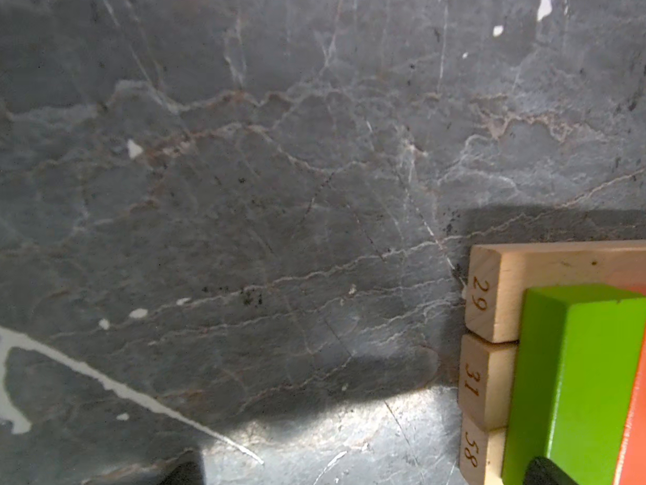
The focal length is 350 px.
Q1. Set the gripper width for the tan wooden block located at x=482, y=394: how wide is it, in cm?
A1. 1.6cm

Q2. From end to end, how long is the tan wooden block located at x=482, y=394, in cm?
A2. 2.5cm

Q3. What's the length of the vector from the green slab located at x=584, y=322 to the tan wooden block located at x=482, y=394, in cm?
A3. 3.4cm

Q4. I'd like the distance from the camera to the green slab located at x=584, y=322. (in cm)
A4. 8.9cm

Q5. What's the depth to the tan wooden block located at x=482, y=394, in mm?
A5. 105mm

